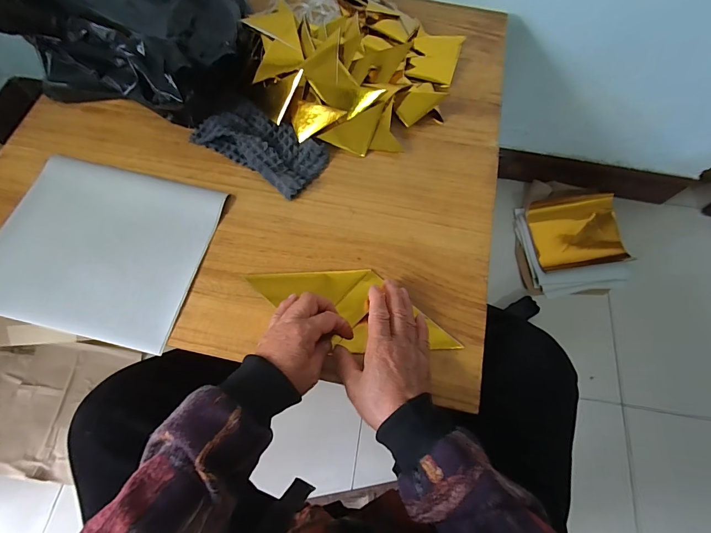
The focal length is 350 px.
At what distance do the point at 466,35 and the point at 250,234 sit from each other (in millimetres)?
482

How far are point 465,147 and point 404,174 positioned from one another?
10.3 cm

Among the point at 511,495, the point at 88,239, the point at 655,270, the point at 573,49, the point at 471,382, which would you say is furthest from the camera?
the point at 655,270

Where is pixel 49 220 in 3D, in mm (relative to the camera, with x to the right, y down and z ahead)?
(-372, -56, 428)

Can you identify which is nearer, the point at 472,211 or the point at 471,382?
the point at 471,382

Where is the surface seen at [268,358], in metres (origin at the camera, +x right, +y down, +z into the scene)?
(-0.081, 0.086, 0.325)

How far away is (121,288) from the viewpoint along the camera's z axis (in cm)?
41.9

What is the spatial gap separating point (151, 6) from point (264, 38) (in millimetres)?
189

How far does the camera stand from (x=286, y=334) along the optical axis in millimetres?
343

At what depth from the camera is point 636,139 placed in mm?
854

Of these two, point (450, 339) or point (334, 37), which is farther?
point (334, 37)

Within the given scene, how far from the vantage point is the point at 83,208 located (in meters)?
0.44

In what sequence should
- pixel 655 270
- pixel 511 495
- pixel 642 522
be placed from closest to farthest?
pixel 511 495 → pixel 655 270 → pixel 642 522

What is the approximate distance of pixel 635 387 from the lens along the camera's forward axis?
1443 millimetres

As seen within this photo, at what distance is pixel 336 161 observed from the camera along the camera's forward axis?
1.600 ft

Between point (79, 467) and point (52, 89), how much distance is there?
1.641 ft

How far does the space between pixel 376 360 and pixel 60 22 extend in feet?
1.81

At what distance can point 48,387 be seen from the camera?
781 mm

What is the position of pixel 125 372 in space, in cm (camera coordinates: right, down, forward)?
(-32.7, 15.1, 49.9)

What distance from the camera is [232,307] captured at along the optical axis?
0.41 meters

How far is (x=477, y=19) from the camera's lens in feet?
2.01

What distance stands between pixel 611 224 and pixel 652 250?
0.46m

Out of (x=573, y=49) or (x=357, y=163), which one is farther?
(x=573, y=49)
